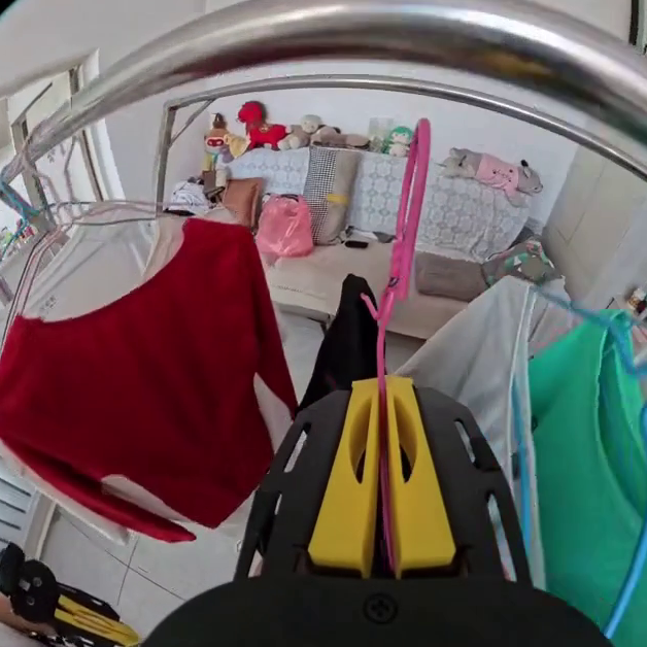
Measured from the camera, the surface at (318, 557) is 5 cm away.
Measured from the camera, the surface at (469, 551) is 4 cm away.
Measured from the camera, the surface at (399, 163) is 162 cm away.
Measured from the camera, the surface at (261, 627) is 3 cm away.
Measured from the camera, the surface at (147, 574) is 95 cm away.
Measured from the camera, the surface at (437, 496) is 6 cm away.
